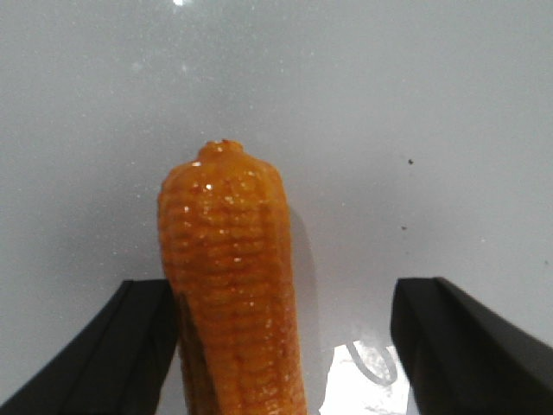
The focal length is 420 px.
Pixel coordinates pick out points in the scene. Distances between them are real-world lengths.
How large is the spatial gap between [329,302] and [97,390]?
4.38 inches

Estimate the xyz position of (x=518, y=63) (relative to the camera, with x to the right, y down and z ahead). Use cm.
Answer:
(10.0, -5.5, 17.5)

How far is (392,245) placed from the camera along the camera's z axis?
0.562ft

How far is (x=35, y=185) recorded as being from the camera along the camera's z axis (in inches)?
6.95

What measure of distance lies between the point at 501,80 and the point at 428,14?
4.0 centimetres

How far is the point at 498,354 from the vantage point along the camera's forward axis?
0.077 m

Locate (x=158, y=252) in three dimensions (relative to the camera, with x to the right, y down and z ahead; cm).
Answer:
(-4.7, 2.3, 17.4)

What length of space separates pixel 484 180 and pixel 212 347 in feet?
0.406

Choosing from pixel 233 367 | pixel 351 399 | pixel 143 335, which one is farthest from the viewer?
pixel 351 399

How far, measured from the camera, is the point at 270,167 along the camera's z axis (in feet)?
0.480

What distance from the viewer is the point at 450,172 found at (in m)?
0.173

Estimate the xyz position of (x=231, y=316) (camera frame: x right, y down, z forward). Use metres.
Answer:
(-0.012, 0.035, 0.124)

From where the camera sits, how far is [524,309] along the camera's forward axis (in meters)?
0.168

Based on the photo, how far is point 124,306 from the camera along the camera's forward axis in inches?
3.89

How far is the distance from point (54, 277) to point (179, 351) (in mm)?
75

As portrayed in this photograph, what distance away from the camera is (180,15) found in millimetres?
180

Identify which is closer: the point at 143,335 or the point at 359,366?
the point at 143,335

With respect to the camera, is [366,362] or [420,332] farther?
[366,362]

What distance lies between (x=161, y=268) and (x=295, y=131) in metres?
0.078

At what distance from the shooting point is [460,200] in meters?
0.172

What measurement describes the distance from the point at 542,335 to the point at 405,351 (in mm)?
100

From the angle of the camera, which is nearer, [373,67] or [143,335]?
[143,335]

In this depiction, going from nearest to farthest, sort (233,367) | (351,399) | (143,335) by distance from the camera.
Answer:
1. (143,335)
2. (233,367)
3. (351,399)
